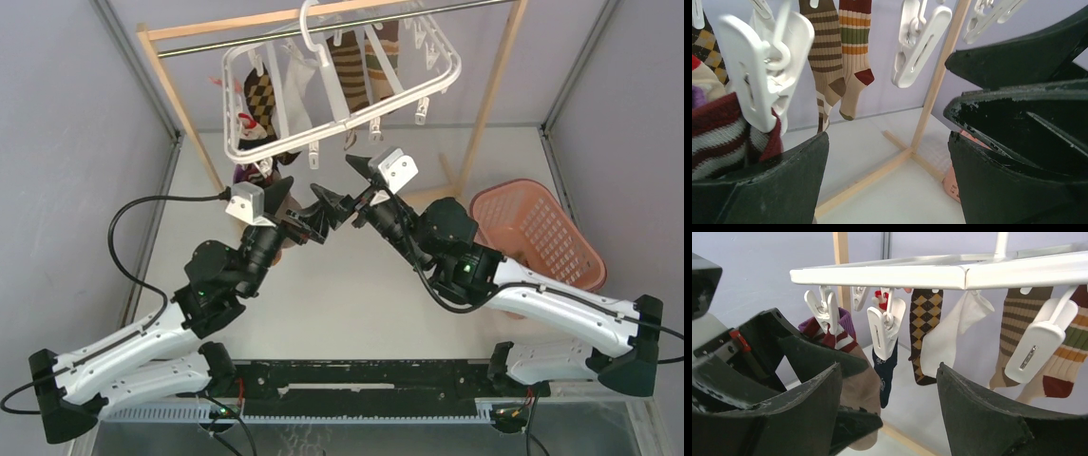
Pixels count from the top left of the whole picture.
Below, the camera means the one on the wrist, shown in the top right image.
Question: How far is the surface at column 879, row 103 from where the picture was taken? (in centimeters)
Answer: 85.1 cm.

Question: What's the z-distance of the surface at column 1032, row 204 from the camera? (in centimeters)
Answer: 6.3 cm.

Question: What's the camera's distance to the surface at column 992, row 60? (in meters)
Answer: 0.143 m.

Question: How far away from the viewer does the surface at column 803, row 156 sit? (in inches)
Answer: 4.1 in.

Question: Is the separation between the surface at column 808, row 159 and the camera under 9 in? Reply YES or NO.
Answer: YES.

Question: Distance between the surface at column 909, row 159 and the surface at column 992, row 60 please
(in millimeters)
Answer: 581 mm.

